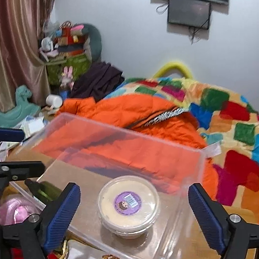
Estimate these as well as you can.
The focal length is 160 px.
The point at (x=52, y=210) lies at roughly seventy-three millimetres from the camera.
The purple label located at (x=128, y=206) lies at roughly one hundred fifty-one millimetres from the camera.
The point at (x=48, y=89) lies at roughly one thousand seven hundred twenty-nine millimetres from the camera.
The point at (x=46, y=56) lies at roughly one thousand five hundred fifty-two millimetres from the camera.
The point at (x=195, y=142) lies at roughly three hundred sixty-six millimetres from the camera.
The point at (x=214, y=26) lies at roughly one thousand one hundred twenty-eight millimetres from the camera.
